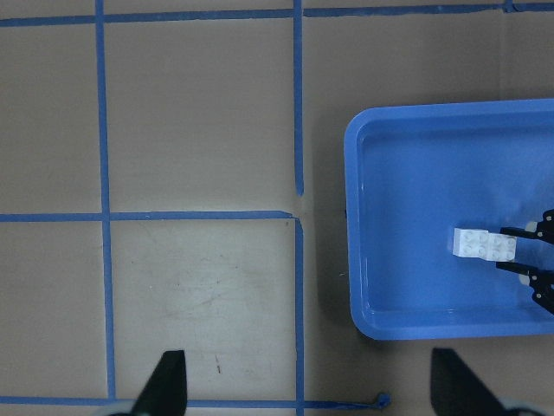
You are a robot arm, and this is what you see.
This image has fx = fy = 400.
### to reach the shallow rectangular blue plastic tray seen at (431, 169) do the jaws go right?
yes

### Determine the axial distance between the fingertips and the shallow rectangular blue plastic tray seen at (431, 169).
around 0.331 meters

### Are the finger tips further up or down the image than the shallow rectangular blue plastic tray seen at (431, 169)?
down

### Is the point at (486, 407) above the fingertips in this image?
no

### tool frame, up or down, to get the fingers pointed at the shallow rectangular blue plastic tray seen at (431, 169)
up

